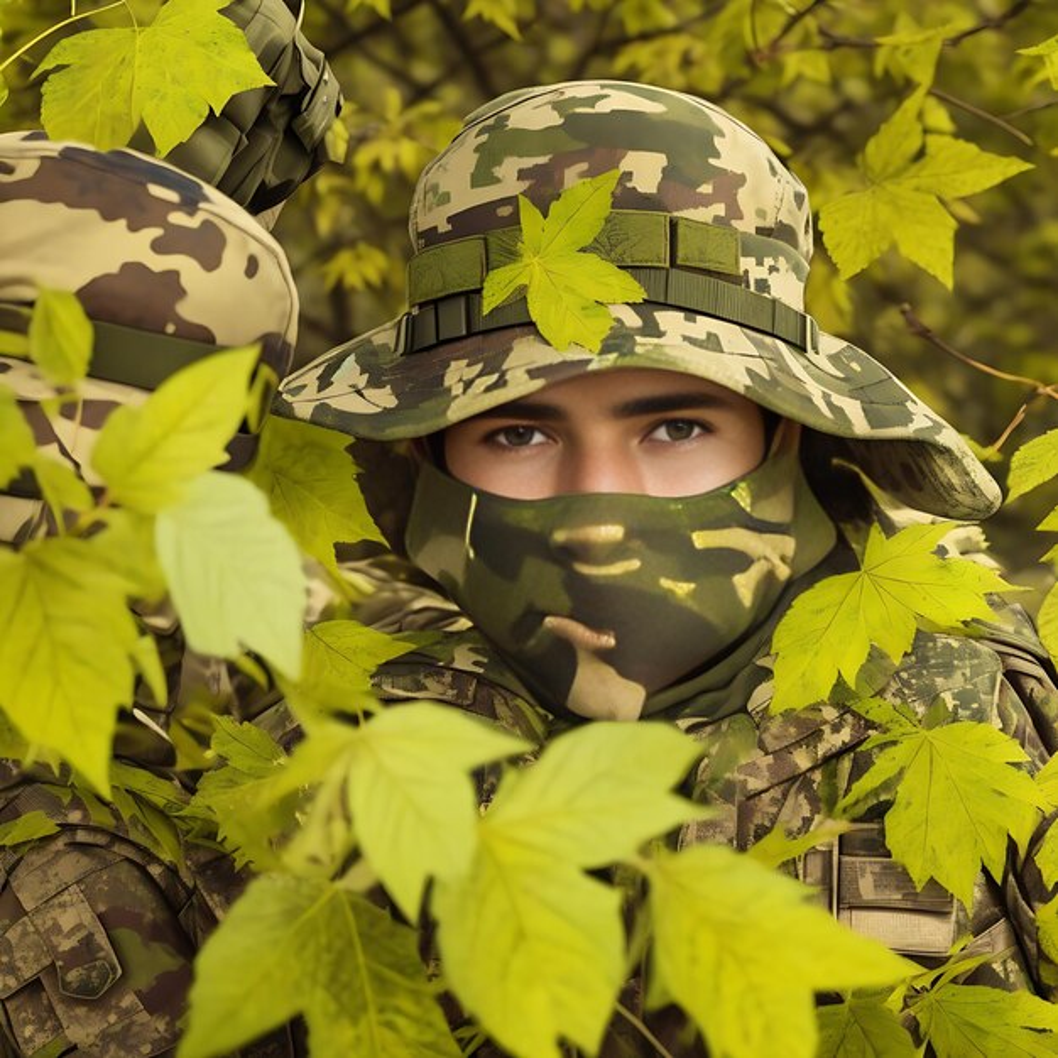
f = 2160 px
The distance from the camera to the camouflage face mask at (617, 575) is 0.86m.
